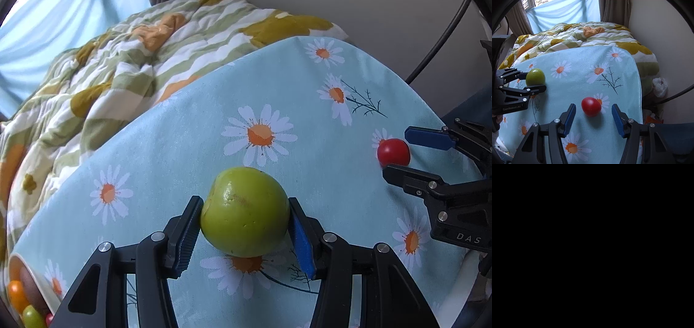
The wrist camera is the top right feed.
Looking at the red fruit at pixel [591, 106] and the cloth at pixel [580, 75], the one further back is the cloth.
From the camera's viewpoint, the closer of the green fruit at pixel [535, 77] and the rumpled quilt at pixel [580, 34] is the green fruit.
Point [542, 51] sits 55 centimetres from the camera.
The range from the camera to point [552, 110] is 14 centimetres.
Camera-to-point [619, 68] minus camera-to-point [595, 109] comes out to 6 centimetres.
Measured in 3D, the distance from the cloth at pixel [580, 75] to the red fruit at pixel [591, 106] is 8 centimetres.
